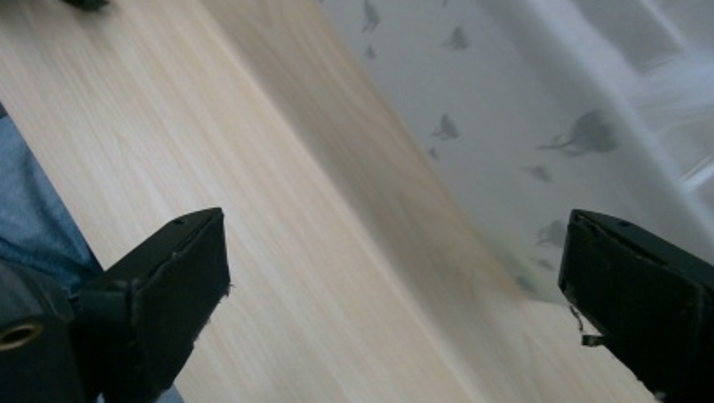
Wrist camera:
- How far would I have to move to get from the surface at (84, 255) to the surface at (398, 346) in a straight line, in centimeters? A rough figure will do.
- Approximately 31 cm
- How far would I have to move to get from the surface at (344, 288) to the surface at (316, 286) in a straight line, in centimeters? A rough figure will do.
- Approximately 2 cm
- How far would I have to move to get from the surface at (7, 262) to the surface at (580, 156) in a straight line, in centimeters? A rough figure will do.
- Approximately 43 cm
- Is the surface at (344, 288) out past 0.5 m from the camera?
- No
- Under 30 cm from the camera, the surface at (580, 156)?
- Yes
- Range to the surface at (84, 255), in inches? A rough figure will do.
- Approximately 14 in
